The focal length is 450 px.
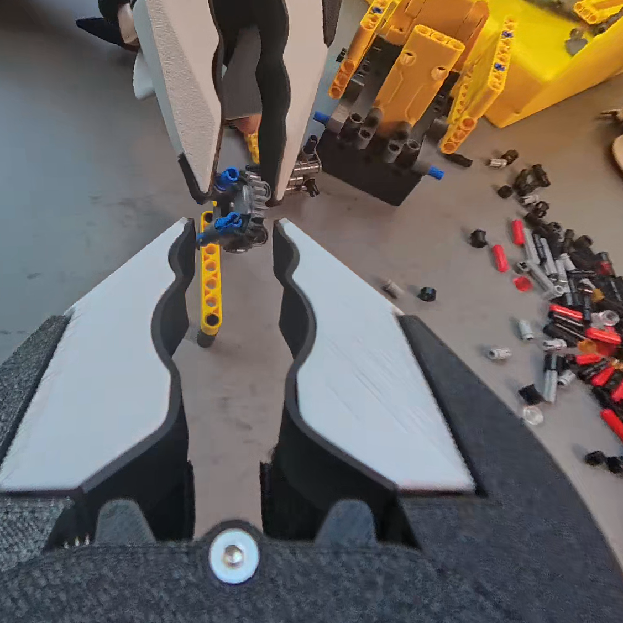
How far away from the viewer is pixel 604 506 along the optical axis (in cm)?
22.5

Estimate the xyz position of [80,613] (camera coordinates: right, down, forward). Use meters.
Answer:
(-0.025, 0.031, 0.047)

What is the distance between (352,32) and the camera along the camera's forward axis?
0.316m

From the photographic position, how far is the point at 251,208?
14.1cm

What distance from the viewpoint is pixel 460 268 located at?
256 millimetres

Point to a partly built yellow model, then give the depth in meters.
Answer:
(414,76), 0.208 meters

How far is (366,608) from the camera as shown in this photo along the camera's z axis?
53 millimetres

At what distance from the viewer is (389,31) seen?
0.260 metres

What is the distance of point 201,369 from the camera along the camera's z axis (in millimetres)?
186

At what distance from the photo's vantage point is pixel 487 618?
5.4cm

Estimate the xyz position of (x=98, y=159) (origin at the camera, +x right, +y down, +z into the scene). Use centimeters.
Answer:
(-11.1, -8.0, 20.7)
